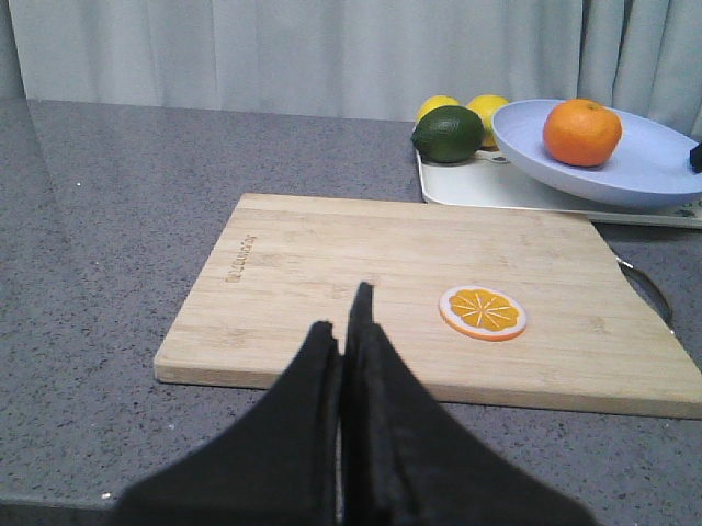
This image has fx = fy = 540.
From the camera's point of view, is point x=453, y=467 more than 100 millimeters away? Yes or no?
no
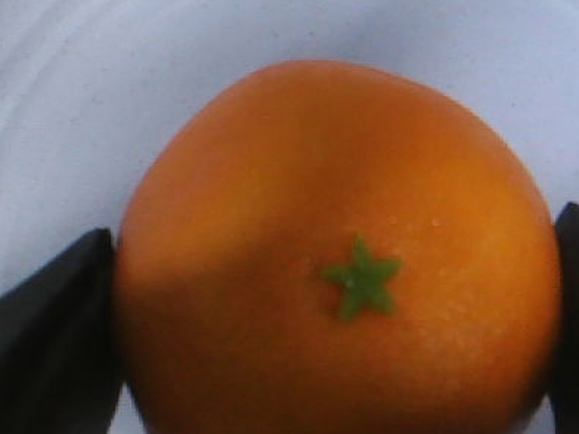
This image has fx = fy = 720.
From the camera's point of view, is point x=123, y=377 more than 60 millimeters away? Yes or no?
yes
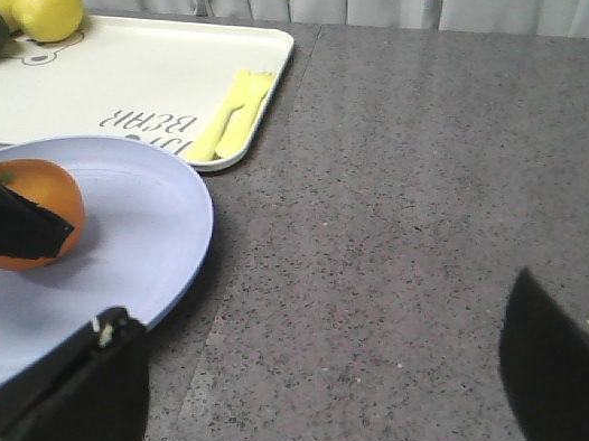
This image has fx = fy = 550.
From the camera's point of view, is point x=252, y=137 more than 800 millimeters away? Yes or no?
no
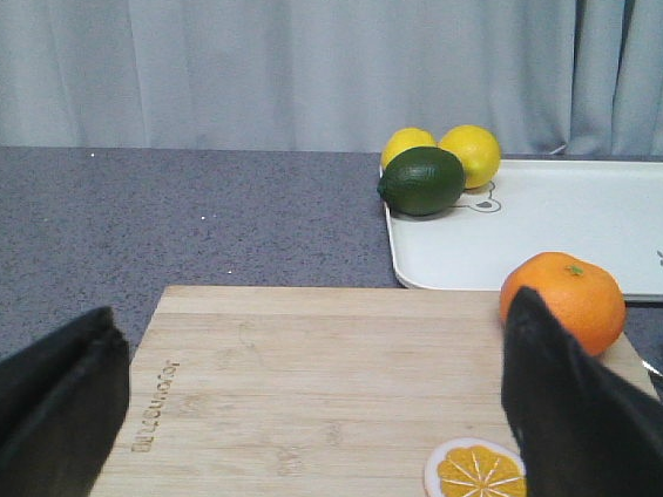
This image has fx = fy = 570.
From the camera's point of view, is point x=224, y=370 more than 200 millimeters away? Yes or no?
yes
